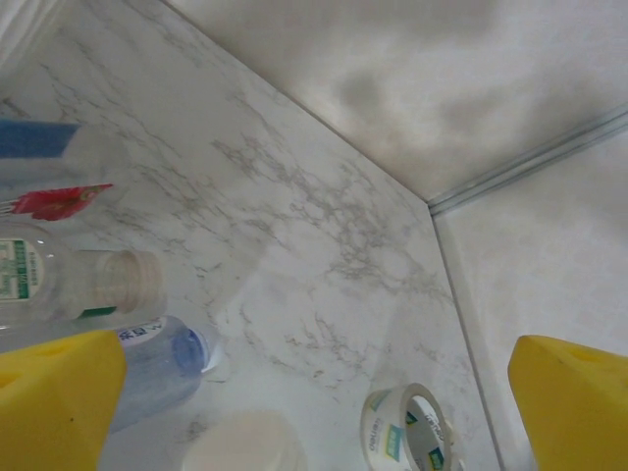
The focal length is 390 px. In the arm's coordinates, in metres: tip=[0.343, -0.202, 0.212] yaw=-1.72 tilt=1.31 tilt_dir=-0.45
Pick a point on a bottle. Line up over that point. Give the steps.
Bottle: pixel (51, 282)
Going straight down, the gripper lands at: (37, 442)
Offset right in the picture ≈ -0.037 m (as if seen from straight overhead; perspective puts the point's pixel right of the landing spot)
Offset up in the picture ≈ 0.060 m
Picture right, in the arm's axes = (cos(yaw), sin(yaw)) = (cos(-1.72), sin(-1.72)) = (-0.149, -0.989)
Picture up, in the arm's axes = (-sin(yaw), cos(yaw)) = (0.989, -0.149)
Move = offset right × picture right + offset up × picture up = -0.037 × (-0.149, -0.989) + 0.060 × (0.989, -0.149) = (0.065, 0.028) m
New position = tip + move = (0.343, -0.202) + (0.065, 0.028) = (0.408, -0.174) m
Length of the move = √(0.065² + 0.028²) = 0.071 m
Lined up before the move (within 0.02 m)? 0.071 ≥ 0.02, so no
